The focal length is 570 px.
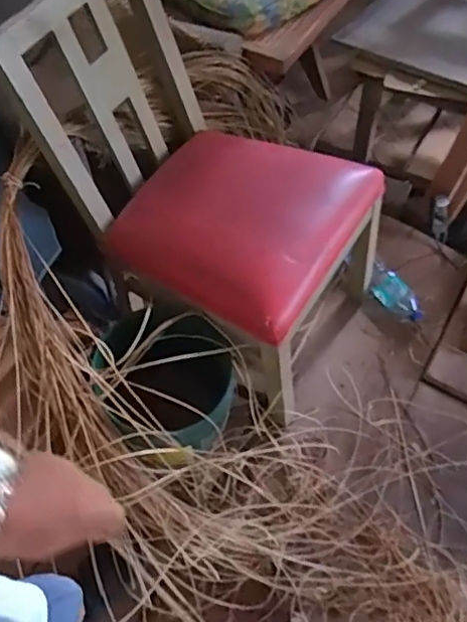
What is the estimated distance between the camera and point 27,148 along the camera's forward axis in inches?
43.73

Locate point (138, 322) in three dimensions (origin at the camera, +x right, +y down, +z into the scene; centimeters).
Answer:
(-19.9, 2.4, 116.1)

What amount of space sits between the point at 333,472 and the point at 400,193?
916 millimetres

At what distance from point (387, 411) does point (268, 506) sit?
0.398 m

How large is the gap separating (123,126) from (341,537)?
3.364ft

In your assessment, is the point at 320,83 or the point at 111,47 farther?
the point at 320,83

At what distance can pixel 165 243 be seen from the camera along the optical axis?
1.171 m

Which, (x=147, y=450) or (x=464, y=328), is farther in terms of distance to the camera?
(x=464, y=328)

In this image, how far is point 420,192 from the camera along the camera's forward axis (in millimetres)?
1768

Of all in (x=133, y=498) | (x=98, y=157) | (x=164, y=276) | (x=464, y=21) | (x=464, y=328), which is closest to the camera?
(x=133, y=498)

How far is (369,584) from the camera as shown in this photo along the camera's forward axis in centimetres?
120.5

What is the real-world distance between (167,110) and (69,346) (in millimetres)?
613

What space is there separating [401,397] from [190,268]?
2.103ft

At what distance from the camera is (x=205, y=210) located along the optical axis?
1157 mm

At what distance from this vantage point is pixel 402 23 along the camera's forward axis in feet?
5.544

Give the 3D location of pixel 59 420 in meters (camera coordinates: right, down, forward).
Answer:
(-0.330, 0.206, 1.056)

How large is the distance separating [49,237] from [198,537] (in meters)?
0.680

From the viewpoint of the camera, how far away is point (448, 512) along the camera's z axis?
128.4 centimetres

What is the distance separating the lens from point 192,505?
3.784ft

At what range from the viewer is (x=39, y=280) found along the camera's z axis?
1119mm

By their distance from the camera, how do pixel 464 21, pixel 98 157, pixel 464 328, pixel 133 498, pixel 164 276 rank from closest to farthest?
pixel 133 498
pixel 164 276
pixel 98 157
pixel 464 328
pixel 464 21

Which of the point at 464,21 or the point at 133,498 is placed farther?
the point at 464,21

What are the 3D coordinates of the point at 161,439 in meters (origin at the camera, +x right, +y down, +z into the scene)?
(-0.137, 0.240, 1.057)
